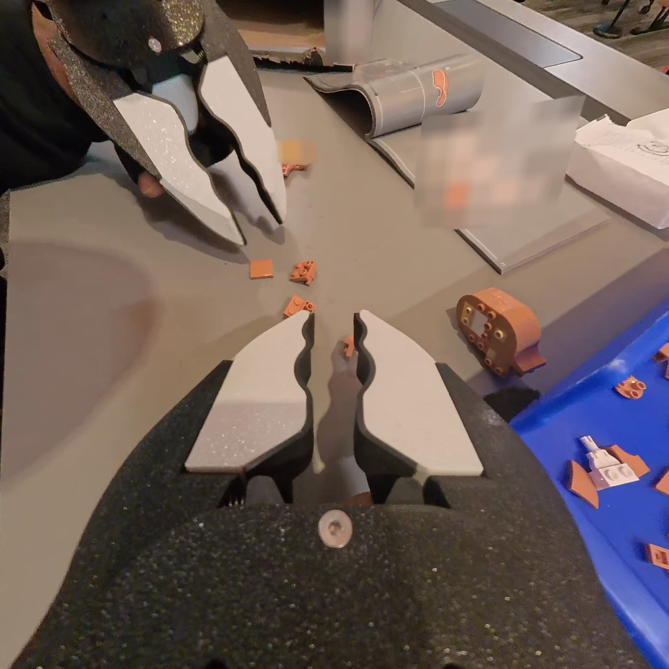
- The point at (288, 330) and the point at (108, 263): which of them is farther from the lens?
- the point at (108, 263)
- So how far is the point at (370, 86) from the point at (333, 472) in cm?
- 32.4 cm
- Judging by depth only, is the point at (177, 252) nearer to the viewer than the point at (148, 383)? Return a boolean.
- false
- The point at (35, 167) vs the point at (333, 472): how much deeper into the scene is the first in cm?
- 9.4 cm
- Find the distance between the point at (370, 86) and the camera. Give it in cm.
- 26.0 cm
